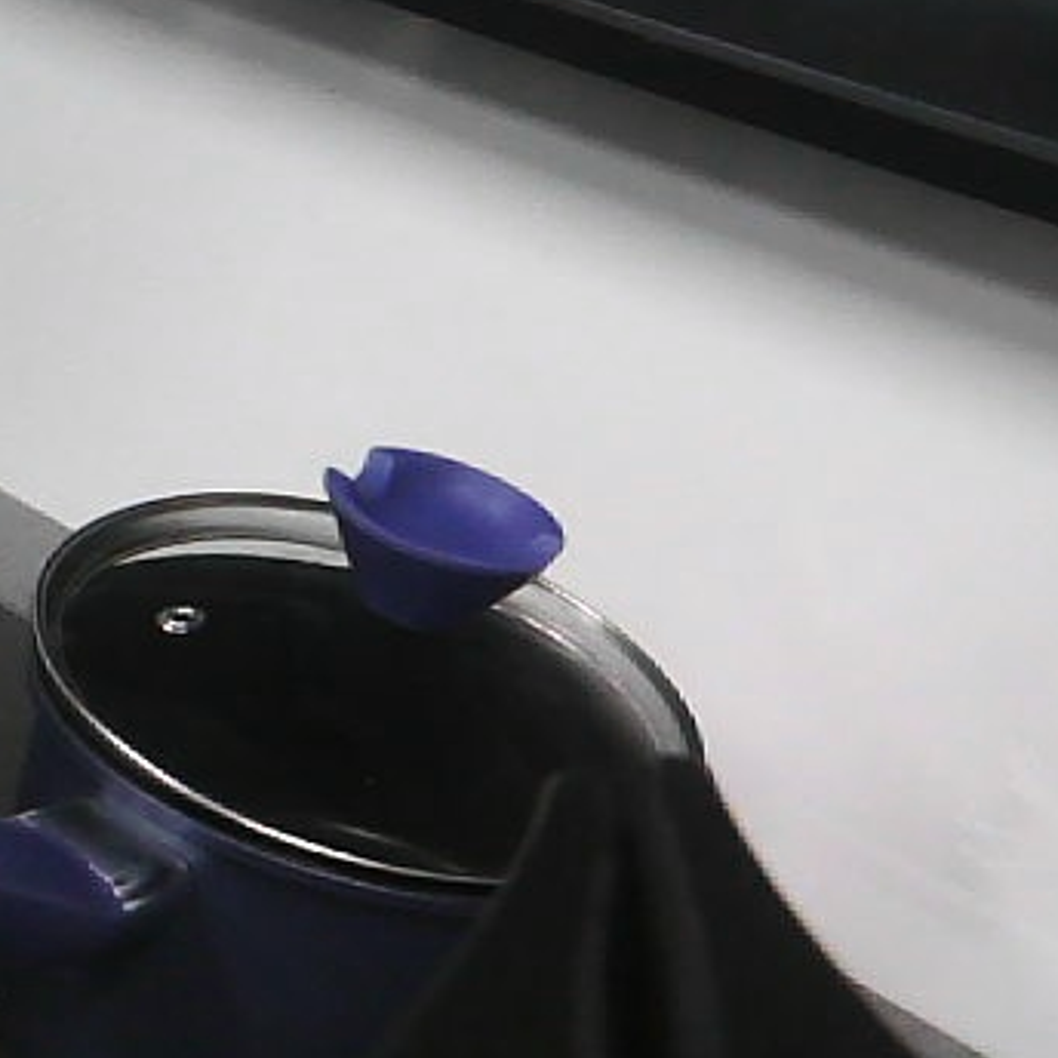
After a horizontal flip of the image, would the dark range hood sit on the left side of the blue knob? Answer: yes
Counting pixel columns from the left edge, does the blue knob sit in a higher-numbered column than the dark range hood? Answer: no
